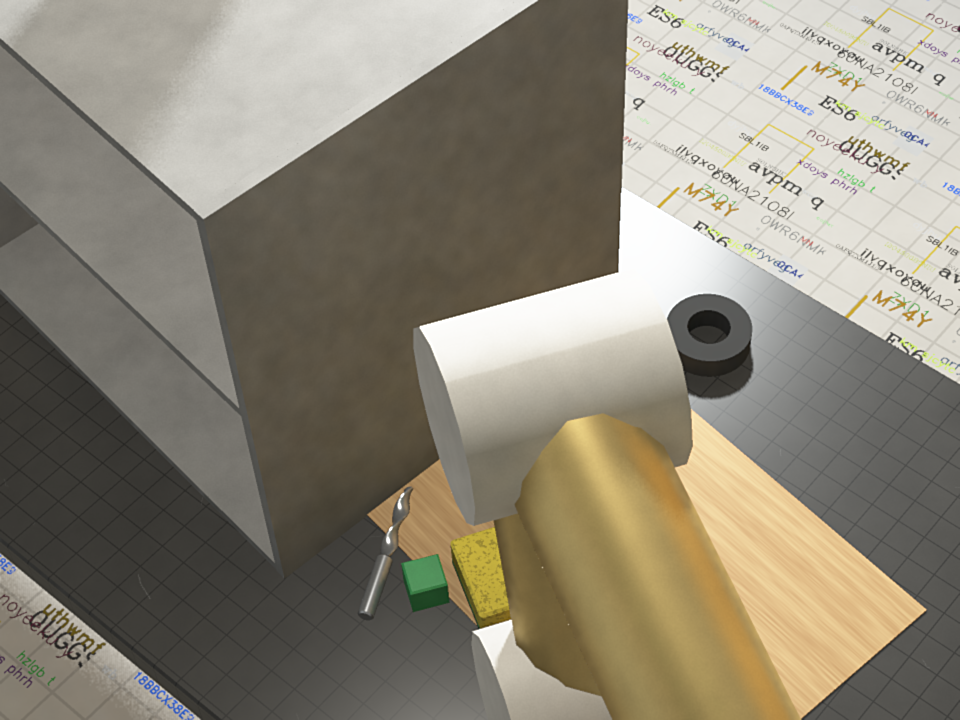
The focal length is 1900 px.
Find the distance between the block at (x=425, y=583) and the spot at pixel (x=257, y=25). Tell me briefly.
Straight line: 0.39 m.
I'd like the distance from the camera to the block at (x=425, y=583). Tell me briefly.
It's 1.26 m away.
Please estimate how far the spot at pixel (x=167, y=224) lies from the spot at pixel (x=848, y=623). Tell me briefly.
0.52 m or so.
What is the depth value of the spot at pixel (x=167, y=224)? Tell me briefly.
It's about 1.25 m away.
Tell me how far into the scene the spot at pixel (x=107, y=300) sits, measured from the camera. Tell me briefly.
The camera is 1.44 m from the spot at pixel (x=107, y=300).
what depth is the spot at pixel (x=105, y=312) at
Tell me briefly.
Looks like 1.44 m.
